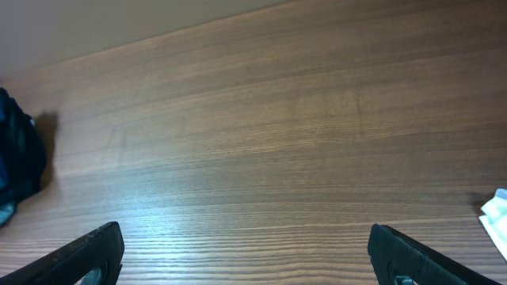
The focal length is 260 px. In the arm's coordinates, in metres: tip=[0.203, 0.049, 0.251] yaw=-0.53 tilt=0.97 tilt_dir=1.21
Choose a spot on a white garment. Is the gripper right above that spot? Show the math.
White garment: at (493, 220)
Spot straight below the gripper: (303, 274)
Error right in the picture ≈ 0.217 m
Error up in the picture ≈ 0.051 m
Picture right, in the arm's axes = (cos(yaw), sin(yaw)) = (cos(-0.53), sin(-0.53)) = (0.863, -0.506)
Picture up, in the arm's axes = (-sin(yaw), cos(yaw)) = (0.506, 0.863)
Move = error right × picture right + error up × picture up = 0.217 × (0.863, -0.506) + 0.051 × (0.506, 0.863) = (0.213, -0.066) m
New position = tip + move = (0.203, 0.049) + (0.213, -0.066) = (0.416, -0.017) m
Distance to move = √(0.213² + (-0.066)²) = 0.223 m
Lined up (within 0.02 m)? 0.223 ≥ 0.02, so no
